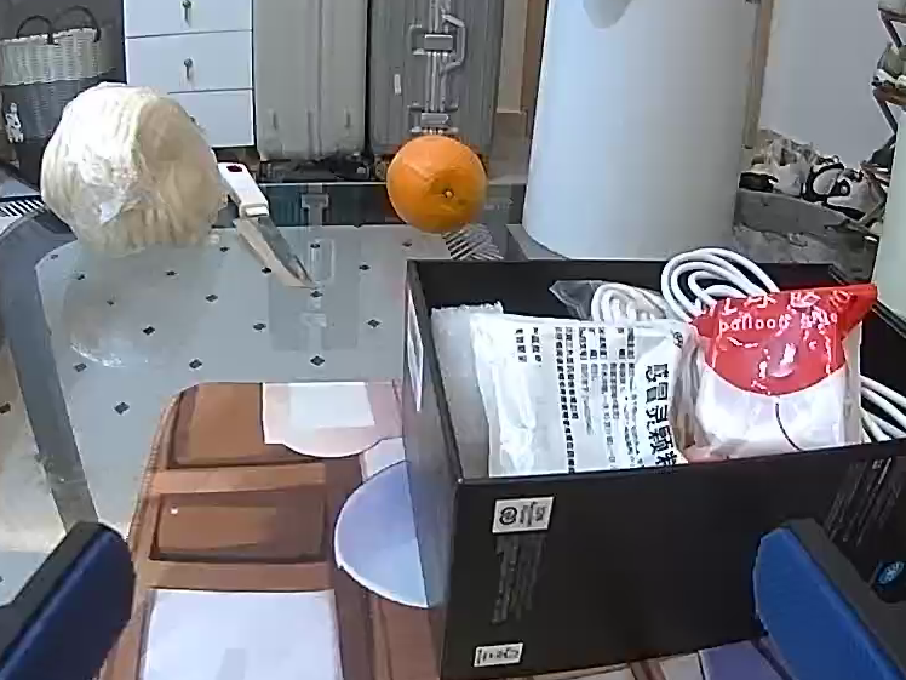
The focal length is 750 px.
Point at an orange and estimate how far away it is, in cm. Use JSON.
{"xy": [434, 180], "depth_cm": 44.9}
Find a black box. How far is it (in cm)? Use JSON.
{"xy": [568, 567], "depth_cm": 16.7}
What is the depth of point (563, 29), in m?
0.425
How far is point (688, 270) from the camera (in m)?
0.260
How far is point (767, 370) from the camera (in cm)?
19.6
